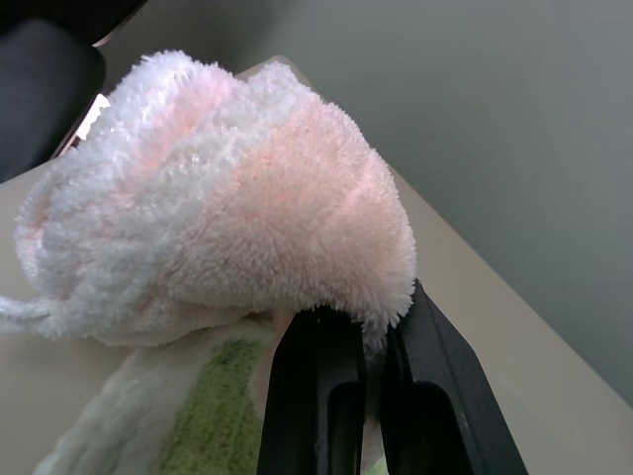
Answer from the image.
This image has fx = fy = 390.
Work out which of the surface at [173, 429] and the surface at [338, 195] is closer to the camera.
surface at [338, 195]
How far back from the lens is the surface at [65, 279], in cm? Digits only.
7.5
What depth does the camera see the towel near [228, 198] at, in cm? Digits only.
6.3
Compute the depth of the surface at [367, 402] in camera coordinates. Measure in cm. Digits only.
7.2
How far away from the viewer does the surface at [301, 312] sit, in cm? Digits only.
6.9
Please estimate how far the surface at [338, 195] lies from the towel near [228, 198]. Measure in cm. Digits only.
1.8
